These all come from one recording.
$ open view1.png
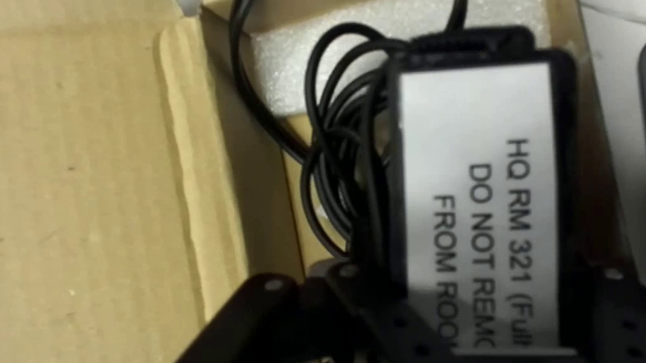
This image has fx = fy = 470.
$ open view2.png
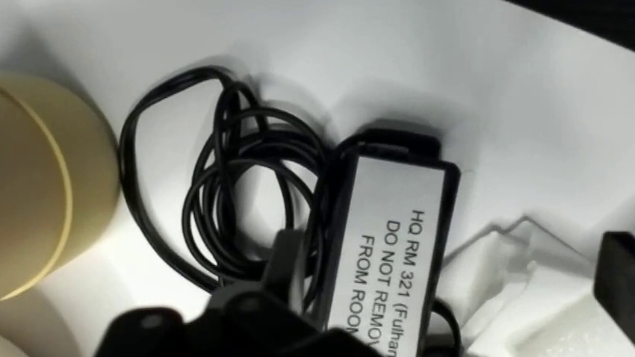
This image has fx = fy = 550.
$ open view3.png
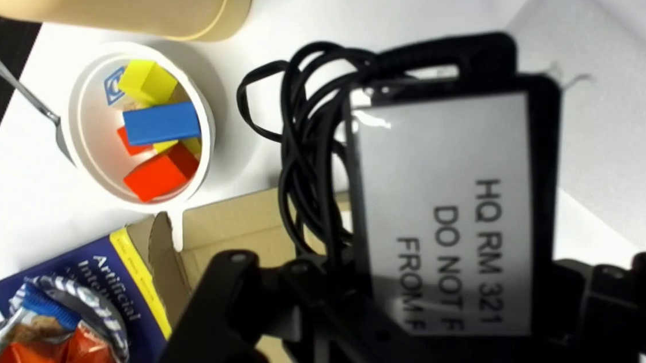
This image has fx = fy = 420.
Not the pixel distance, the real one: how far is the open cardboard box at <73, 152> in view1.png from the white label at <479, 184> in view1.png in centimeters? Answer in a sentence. I'd say 13 centimeters.
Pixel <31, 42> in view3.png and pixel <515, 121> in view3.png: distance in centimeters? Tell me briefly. roughly 55 centimeters
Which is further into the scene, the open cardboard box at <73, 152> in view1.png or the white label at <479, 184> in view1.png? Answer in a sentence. It's the open cardboard box.
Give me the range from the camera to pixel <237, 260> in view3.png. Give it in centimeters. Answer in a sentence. Pixel <237, 260> in view3.png sits about 12 centimeters away.
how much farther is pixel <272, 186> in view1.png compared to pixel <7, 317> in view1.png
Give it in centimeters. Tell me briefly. by 3 centimeters
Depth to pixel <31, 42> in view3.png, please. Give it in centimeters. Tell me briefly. 48 centimeters.
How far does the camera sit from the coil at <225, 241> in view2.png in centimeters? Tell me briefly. 26 centimeters, roughly.
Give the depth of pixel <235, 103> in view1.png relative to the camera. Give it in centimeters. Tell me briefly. Depth: 18 centimeters.
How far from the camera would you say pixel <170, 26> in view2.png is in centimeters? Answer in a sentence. I'd estimate 26 centimeters.
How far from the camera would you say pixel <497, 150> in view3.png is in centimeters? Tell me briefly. Maybe 10 centimeters.
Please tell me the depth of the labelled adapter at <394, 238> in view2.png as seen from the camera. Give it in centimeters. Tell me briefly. Approximately 23 centimeters.
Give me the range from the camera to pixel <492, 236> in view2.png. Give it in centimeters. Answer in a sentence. That's 26 centimeters.
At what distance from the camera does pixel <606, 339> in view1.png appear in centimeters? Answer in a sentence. It's about 9 centimeters away.
